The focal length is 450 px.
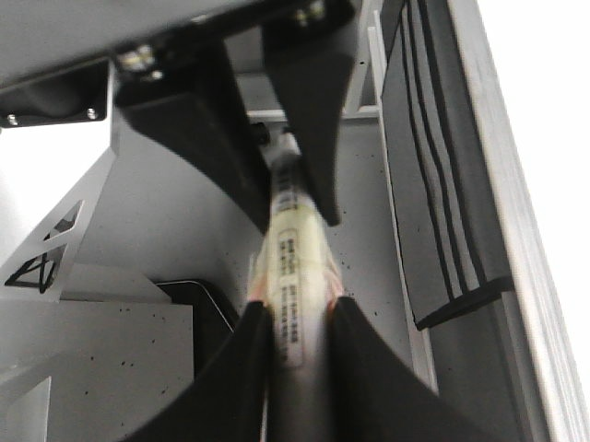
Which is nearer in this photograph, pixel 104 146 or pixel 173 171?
pixel 104 146

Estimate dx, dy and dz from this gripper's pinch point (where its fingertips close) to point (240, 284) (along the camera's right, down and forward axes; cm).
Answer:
(-14.3, 14.5, 98.1)

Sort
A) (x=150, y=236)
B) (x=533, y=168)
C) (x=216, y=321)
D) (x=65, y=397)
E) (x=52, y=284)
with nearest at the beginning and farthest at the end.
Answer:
(x=533, y=168), (x=52, y=284), (x=65, y=397), (x=216, y=321), (x=150, y=236)

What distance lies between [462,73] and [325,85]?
0.895 feet

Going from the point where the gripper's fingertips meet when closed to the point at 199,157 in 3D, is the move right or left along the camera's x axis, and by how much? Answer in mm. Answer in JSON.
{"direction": "left", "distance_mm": 28}

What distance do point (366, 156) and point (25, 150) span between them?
92.0 centimetres

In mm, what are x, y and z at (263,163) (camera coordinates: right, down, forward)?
(-12, -16, 152)

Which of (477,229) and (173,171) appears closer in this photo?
(477,229)

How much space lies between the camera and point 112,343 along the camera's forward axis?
24.59 inches

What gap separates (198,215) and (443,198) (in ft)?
2.638

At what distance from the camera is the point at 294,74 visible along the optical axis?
103mm

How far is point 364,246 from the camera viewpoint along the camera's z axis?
1129 millimetres

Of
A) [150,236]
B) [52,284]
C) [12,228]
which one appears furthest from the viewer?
[150,236]

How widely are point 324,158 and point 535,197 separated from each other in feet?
0.647

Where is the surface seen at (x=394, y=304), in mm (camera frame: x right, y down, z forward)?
(226, 221, 1073)

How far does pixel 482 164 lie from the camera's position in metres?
0.310

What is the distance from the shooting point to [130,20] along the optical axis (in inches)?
3.83

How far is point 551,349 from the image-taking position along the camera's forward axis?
9.72 inches

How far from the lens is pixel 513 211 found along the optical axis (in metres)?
0.277

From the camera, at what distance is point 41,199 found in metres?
0.404

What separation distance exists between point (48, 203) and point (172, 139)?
34.5cm

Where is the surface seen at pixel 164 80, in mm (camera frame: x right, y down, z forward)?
(-31, -30, 104)

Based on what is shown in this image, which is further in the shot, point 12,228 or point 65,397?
point 65,397

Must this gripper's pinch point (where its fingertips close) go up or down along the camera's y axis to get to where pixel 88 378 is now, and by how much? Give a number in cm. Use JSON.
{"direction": "down", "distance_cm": 17.7}

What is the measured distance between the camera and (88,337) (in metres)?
0.583

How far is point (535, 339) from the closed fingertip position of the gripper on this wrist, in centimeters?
19.2

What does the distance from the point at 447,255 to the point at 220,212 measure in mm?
783
